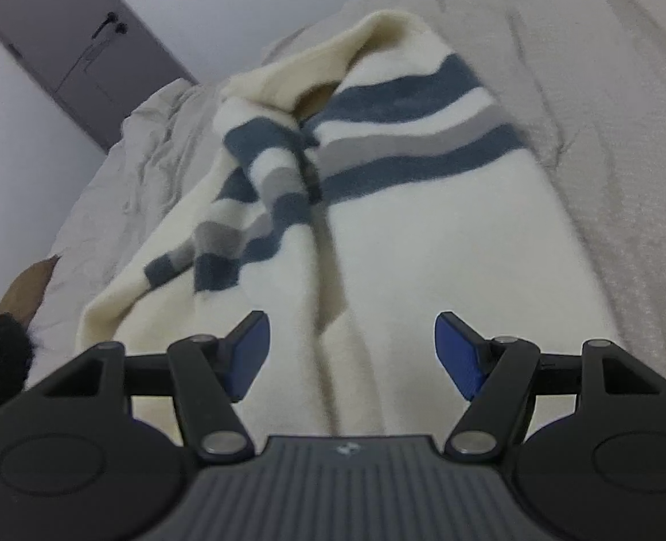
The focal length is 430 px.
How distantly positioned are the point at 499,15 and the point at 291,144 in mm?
271

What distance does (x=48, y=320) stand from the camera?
0.692 metres

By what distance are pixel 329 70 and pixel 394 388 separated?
0.381 metres

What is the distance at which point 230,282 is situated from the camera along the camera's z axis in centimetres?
36.6

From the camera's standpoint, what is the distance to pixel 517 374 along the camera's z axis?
3.17 inches

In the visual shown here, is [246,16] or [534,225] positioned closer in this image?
[534,225]

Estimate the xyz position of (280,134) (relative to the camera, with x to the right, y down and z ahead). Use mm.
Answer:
(-50, -127, 387)

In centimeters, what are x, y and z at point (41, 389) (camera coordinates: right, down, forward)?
(-5.7, 2.5, 6.9)

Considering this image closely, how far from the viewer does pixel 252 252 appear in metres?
0.364

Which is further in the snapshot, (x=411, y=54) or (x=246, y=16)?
(x=246, y=16)

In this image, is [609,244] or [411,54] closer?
[609,244]

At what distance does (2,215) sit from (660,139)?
7.403 ft

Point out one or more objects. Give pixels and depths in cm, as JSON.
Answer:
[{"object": "sweater", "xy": [401, 253], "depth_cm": 27.4}]

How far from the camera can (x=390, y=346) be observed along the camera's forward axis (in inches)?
9.47

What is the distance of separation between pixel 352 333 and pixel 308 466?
20.9 centimetres

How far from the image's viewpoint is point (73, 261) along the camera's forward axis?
0.778 m

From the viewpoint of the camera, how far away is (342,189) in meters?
0.333

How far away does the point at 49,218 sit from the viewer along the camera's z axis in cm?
177.4
